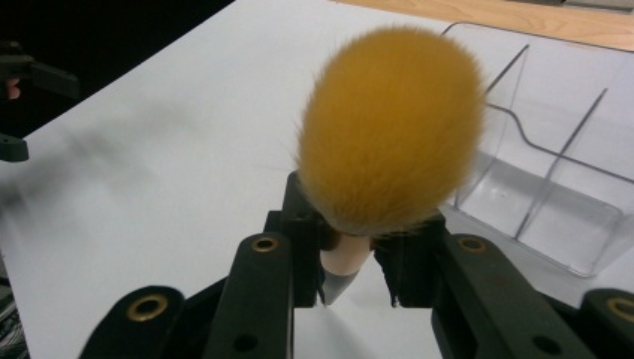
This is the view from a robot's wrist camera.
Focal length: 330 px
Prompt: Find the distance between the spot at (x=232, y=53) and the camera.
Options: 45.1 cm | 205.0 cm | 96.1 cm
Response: 45.1 cm

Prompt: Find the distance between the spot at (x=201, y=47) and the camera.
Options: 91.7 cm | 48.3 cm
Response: 48.3 cm

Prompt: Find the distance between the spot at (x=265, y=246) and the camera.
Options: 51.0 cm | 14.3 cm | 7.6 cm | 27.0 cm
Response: 7.6 cm

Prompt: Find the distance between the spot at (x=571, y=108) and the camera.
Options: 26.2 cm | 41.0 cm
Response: 26.2 cm

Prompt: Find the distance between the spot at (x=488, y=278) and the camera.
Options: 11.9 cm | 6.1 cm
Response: 6.1 cm

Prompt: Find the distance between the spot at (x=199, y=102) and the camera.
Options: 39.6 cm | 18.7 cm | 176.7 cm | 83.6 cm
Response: 39.6 cm

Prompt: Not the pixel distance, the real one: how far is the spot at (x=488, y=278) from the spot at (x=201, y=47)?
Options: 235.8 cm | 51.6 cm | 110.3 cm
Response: 51.6 cm

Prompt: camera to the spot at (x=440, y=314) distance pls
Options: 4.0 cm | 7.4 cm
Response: 7.4 cm

